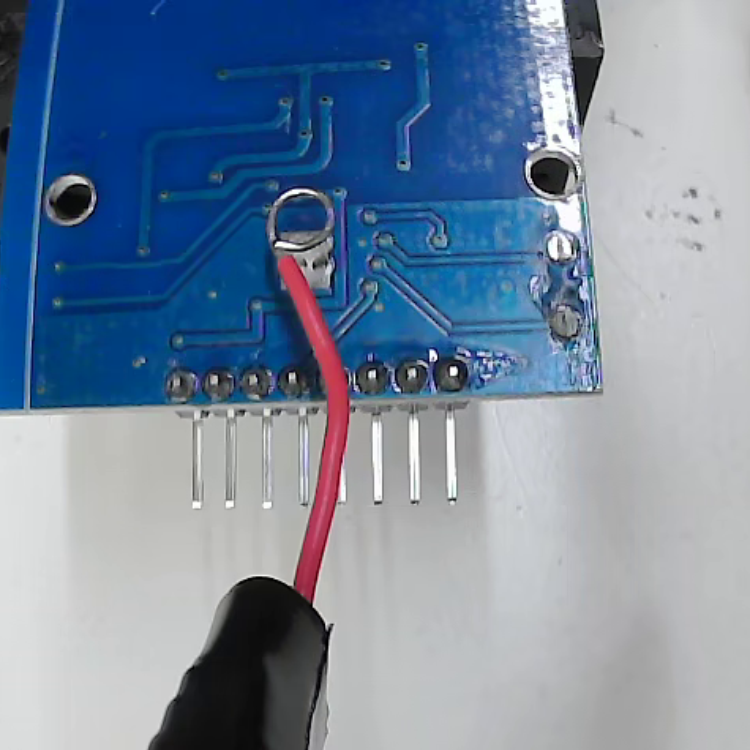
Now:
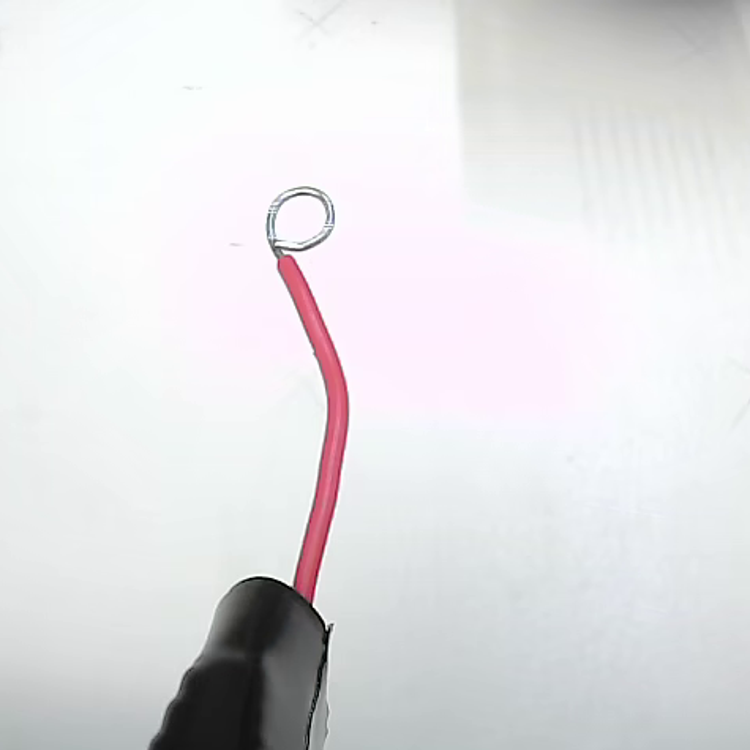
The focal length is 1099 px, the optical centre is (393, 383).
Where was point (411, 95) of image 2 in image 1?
[14, 474]
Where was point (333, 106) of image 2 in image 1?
out of view
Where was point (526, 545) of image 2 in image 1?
out of view
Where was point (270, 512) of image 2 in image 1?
out of view
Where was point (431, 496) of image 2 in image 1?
out of view
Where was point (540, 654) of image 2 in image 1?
out of view
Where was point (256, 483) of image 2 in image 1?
out of view
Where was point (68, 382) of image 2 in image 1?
out of view
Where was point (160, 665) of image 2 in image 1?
out of view
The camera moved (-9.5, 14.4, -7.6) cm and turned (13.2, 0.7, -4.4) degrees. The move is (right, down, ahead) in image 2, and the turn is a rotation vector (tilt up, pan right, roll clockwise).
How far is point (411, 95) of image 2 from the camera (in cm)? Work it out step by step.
Same point in image 1: (14, 474)
Lens distortion: too large to triangulate
Depth by eye ≈ 29.2 cm
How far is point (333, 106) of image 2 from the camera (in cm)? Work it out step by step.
Same point in image 1: out of view, so can't triangulate
Depth by eye ≈ 29.1 cm
